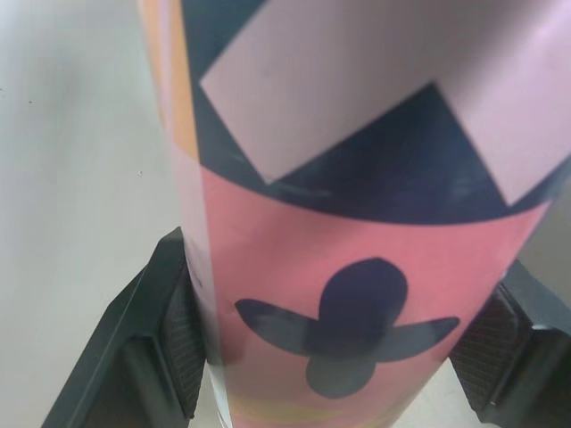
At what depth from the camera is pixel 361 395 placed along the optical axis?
0.063 meters

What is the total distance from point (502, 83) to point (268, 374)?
0.056 meters

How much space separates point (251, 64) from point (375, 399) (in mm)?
61

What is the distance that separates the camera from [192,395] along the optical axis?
0.067 metres

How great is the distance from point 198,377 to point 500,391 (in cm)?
5.6

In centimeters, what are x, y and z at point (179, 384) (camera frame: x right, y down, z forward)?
(-1.9, 3.1, 6.2)

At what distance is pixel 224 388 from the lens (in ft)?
0.237

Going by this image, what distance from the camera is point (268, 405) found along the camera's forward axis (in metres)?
0.066

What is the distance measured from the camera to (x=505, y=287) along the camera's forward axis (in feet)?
0.203

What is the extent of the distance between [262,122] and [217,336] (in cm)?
4.0

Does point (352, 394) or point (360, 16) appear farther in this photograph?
point (352, 394)

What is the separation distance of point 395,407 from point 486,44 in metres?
0.067

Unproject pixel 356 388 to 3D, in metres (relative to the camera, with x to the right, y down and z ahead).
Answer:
(0.012, 0.031, 0.061)

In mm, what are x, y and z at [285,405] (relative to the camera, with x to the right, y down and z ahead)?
(0, 36, 65)

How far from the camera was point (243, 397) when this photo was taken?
0.068m

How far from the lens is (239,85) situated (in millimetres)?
44

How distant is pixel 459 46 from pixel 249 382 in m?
0.062

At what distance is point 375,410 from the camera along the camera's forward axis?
0.068m

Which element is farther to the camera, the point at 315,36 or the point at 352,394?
the point at 352,394

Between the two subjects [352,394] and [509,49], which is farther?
[352,394]

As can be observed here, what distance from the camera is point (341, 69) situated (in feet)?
0.132
